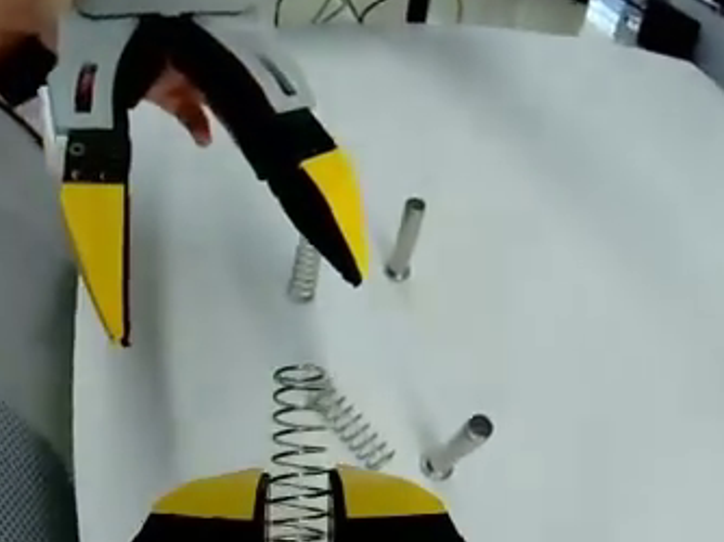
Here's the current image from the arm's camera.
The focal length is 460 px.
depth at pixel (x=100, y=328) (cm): 23
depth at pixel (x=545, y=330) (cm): 27
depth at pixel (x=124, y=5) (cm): 14
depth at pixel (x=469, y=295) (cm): 28
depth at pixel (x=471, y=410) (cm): 23
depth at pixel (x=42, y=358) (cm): 22
